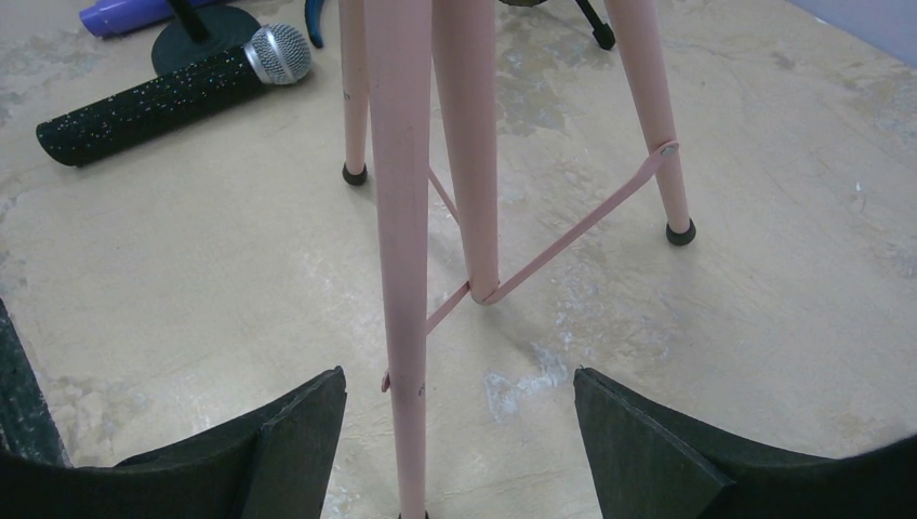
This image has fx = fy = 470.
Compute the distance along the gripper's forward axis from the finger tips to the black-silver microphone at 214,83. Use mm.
323 mm
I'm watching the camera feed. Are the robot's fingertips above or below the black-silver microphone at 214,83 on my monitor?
below
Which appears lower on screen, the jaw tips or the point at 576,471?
the point at 576,471
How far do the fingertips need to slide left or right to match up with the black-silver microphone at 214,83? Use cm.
21.2 cm left
